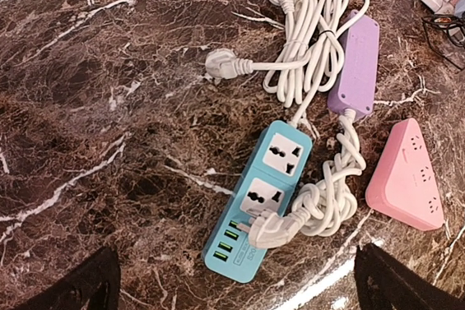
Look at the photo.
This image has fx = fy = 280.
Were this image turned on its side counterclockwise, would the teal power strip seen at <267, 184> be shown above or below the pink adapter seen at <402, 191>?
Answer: below
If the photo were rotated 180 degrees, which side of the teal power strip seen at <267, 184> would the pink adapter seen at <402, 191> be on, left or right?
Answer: left
